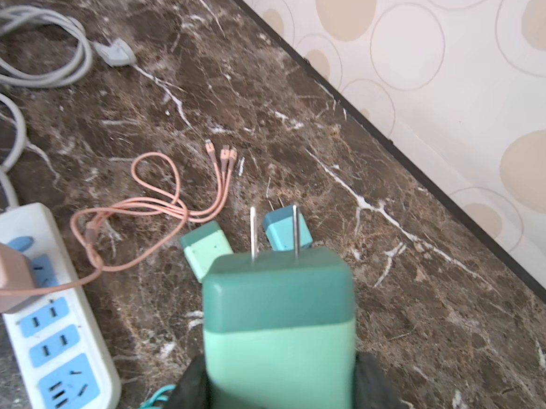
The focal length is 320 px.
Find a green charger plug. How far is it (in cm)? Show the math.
Location: (279, 302)
Edges: (203, 331), (354, 328)
Size in pixels = sqrt((354 - 203)**2 + (331 - 328)**2) = 151 px
Actual size ~ 4.0 cm
Depth = focal length * actual size / size in pixels = 320 * 4.0 / 151 = 8.5 cm
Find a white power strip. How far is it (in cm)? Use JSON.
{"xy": [70, 376], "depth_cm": 24.1}
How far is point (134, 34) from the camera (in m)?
0.463
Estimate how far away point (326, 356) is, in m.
0.083
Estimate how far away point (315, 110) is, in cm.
46.3
